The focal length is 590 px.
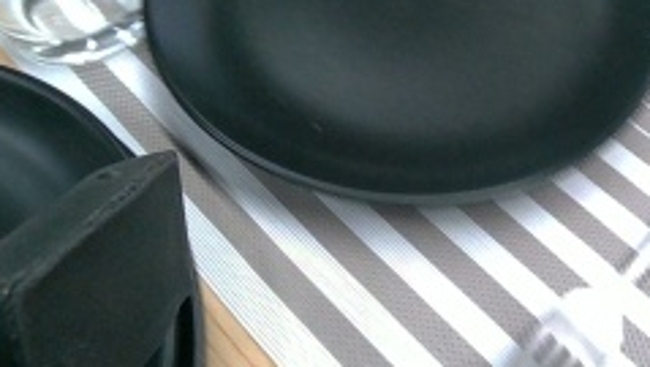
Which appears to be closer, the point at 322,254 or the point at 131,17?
the point at 322,254

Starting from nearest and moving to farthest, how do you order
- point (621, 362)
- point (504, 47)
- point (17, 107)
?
1. point (621, 362)
2. point (17, 107)
3. point (504, 47)

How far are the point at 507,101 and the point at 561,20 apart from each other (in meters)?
0.051

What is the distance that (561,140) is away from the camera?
7.96 inches

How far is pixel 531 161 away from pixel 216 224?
0.373 feet

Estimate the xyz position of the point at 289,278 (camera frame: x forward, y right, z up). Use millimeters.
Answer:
(209, -11, -32)

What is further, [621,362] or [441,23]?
[441,23]

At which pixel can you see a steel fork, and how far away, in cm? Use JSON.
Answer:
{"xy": [643, 262], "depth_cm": 20.0}

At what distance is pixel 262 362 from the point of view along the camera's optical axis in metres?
0.198

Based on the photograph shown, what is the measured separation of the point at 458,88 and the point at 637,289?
0.100 m

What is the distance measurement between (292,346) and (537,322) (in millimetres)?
82

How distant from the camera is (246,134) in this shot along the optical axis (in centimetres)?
20.9

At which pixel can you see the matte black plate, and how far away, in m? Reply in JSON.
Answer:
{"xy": [398, 4], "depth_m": 0.252}

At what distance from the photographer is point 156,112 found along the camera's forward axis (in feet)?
0.797

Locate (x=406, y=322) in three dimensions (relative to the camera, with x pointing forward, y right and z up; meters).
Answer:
(0.199, 0.028, -0.046)

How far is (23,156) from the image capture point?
0.215 metres

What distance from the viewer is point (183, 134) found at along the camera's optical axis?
0.238 meters

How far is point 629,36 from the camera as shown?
22.0 centimetres

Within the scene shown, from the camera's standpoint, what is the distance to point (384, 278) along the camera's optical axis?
0.675 ft
